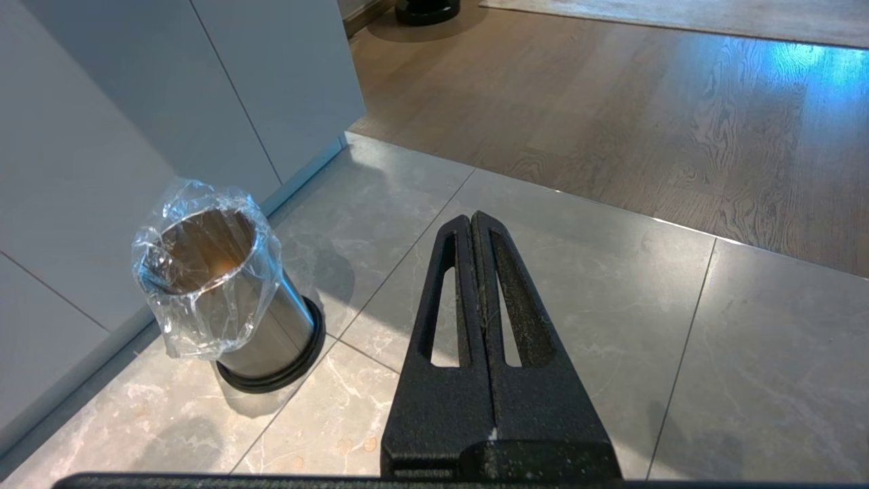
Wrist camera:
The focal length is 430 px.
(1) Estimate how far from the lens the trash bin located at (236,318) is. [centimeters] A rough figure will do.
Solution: 65
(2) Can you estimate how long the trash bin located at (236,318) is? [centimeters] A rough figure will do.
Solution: 40
